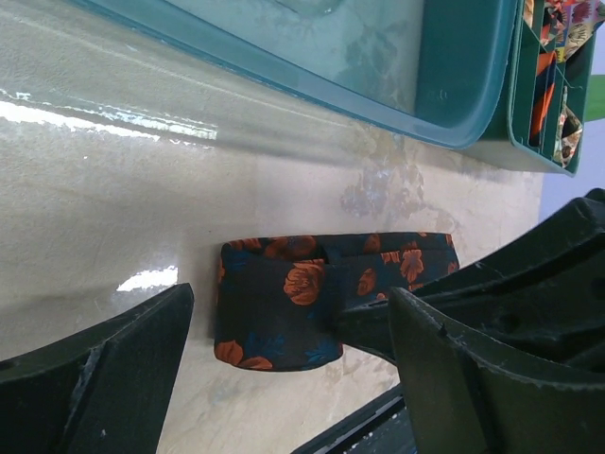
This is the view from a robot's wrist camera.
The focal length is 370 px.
depth of the spot at (364, 45): 274 millimetres
distance between the spot at (388, 43) and the spot at (260, 439): 309 millimetres
sensor-to-spot at (403, 261) distance: 322 millimetres
deeper object, the spot at (388, 43) vs the spot at (142, 87): The spot at (388, 43)
